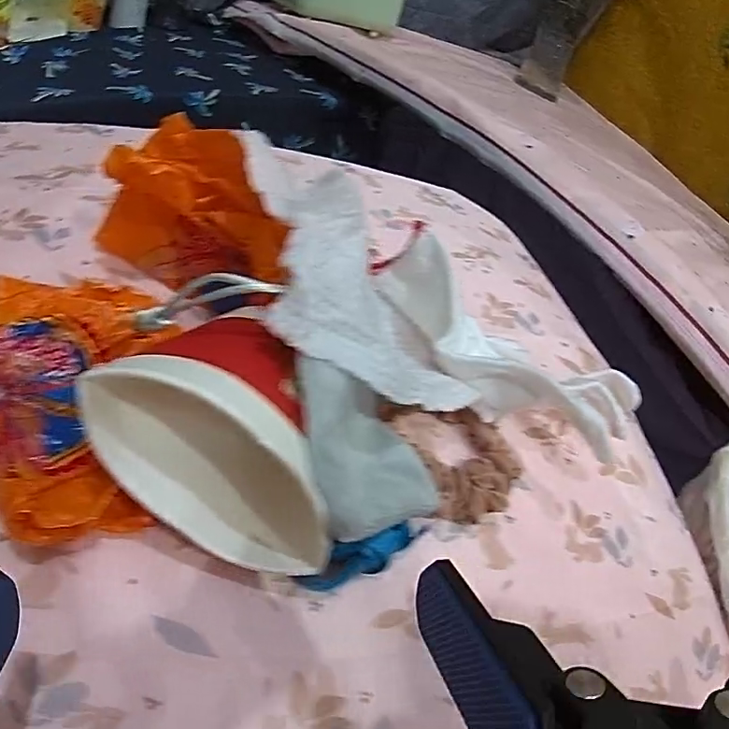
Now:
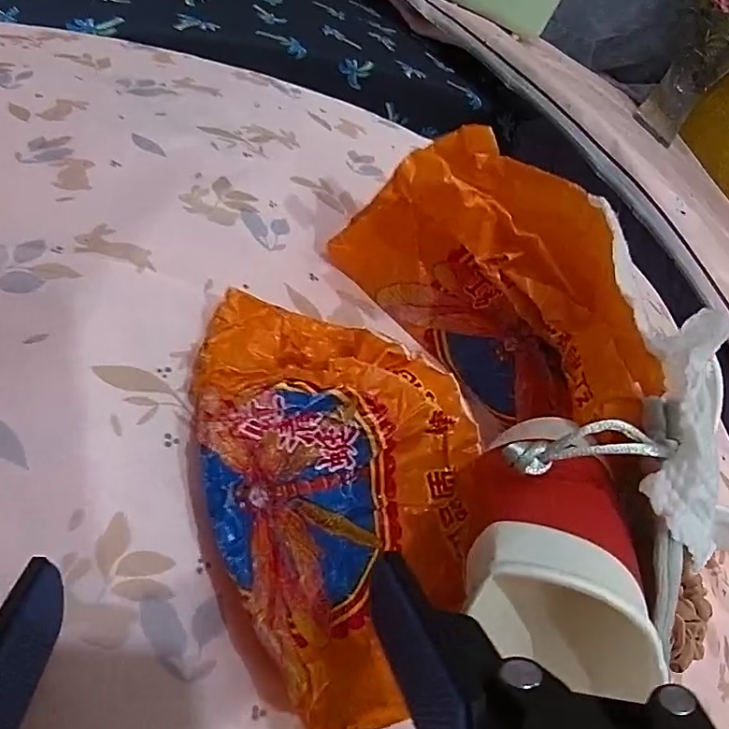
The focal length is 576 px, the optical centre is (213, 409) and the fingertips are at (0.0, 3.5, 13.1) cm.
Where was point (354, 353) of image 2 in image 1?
[86, 297]
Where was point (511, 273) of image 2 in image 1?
[210, 213]
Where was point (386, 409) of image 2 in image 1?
[91, 325]
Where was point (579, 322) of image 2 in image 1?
[259, 230]
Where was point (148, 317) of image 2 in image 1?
out of view
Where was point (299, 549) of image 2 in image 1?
[27, 424]
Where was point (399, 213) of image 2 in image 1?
[131, 197]
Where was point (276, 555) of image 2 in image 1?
[7, 428]
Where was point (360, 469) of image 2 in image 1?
[75, 369]
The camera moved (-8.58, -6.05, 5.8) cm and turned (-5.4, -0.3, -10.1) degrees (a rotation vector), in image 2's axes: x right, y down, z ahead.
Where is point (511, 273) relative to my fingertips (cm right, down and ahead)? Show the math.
Same point in image 1: (210, 213)
Lens distortion: too large to triangulate
Estimated depth ≈ 17.4 cm
Right of the camera ≈ 10.2 cm
Down from the camera ≈ -4.7 cm
From the fingertips = (right, down, depth) - fingertips = (10.2, -4.7, 17.4) - (0.0, 3.5, 13.1) = (10.2, -8.2, 4.3) cm
Between the fingers? no
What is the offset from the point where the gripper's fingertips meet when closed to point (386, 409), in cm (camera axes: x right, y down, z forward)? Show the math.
Same point in image 1: (91, 325)
Lens distortion: small
Corrected for the turn = (91, 325) rotated by (5.4, 0.3, 10.1) degrees = (113, 249)
Shift in x = 113 - 386 = -273 px
Pixels from centre = 113 - 213 = -100 px
Depth = (focal length · move right - pixels from centre · move ahead) / shift = (576 · (-8.58) - (-100) · 5.8) / (-273) = (-4942.08 - (-580)) / (-273) = -4362.08 / (-273) = 16.0 cm
Right of the camera ≈ 5.0 cm
Down from the camera ≈ 0.0 cm
From the fingertips = (right, down, depth) - fingertips = (5.0, 0.0, 16.0) - (0.0, 3.5, 13.1) = (5.0, -3.5, 2.9) cm
Between the fingers? no
